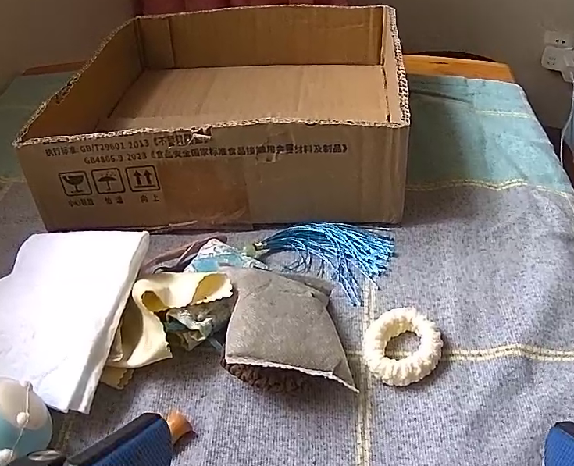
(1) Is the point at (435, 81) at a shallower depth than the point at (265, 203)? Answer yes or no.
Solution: no
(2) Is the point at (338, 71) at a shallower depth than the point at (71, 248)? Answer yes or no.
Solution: no
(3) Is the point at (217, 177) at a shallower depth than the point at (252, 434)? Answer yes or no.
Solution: no
